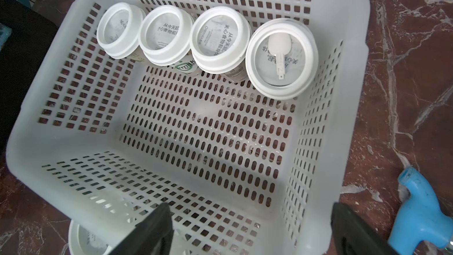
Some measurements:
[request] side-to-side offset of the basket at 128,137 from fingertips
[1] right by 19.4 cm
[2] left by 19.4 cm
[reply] 2
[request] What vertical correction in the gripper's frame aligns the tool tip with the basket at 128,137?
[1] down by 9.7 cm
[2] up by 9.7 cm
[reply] 1
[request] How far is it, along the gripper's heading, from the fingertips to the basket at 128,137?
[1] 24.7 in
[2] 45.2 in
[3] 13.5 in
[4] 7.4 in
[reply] 4
